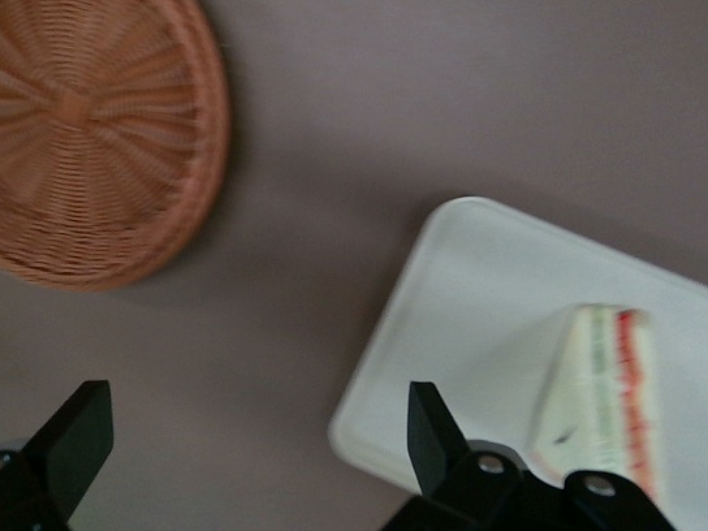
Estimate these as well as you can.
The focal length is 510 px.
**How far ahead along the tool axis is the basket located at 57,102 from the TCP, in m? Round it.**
0.28 metres

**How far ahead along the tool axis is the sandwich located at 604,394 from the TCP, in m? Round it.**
0.22 metres

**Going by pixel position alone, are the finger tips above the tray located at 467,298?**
no

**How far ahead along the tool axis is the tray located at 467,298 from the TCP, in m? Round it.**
0.24 metres

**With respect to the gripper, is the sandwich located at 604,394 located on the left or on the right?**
right

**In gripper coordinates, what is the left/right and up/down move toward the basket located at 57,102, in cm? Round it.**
left: 19 centimetres / up: 11 centimetres

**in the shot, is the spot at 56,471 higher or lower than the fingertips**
lower

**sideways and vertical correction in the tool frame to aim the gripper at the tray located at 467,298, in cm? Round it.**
right: 15 centimetres / down: 5 centimetres

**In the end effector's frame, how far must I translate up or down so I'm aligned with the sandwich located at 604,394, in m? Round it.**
down: 0.12 metres

